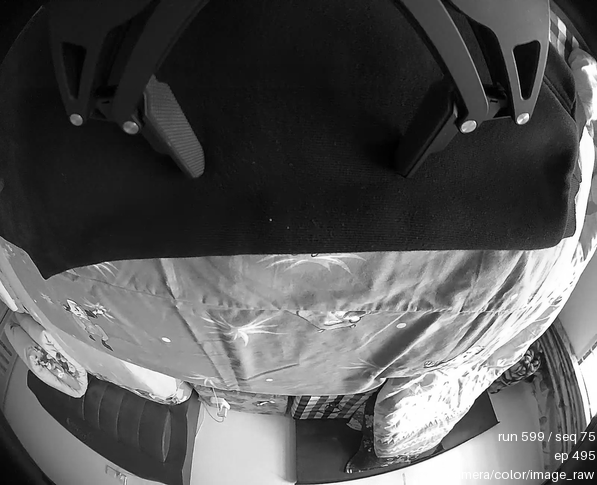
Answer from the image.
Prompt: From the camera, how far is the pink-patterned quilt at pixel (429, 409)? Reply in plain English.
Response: The picture puts the pink-patterned quilt at pixel (429, 409) at a depth of 0.707 m.

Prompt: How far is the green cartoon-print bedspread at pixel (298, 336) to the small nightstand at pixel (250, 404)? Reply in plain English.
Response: The distance separating the green cartoon-print bedspread at pixel (298, 336) and the small nightstand at pixel (250, 404) is roughly 1.147 m.

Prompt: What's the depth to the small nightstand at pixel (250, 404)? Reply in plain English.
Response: From the lens, the small nightstand at pixel (250, 404) is about 0.994 m away.

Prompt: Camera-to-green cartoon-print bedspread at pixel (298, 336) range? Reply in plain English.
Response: The camera sees the green cartoon-print bedspread at pixel (298, 336) at a depth of 0.220 m.

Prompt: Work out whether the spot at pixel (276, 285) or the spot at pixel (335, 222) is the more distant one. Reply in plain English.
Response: Comparing the spot at pixel (276, 285) with the spot at pixel (335, 222), the object at greater depth is the spot at pixel (276, 285).

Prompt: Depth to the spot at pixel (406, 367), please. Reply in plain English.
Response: The range from the camera to the spot at pixel (406, 367) is 0.271 m.

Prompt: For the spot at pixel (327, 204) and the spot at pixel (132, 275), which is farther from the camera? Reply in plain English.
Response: Between the spot at pixel (327, 204) and the spot at pixel (132, 275), the object deeper in the scene is the spot at pixel (132, 275).

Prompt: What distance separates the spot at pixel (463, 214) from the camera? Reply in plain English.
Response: The camera is separated from the spot at pixel (463, 214) by 0.117 m.

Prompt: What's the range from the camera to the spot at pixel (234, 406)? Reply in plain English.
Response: The distance from the camera to the spot at pixel (234, 406) is 1.019 m.

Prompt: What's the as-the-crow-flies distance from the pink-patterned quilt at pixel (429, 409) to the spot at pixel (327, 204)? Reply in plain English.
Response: Measured point to point, the pink-patterned quilt at pixel (429, 409) and the spot at pixel (327, 204) are 1.151 m apart.

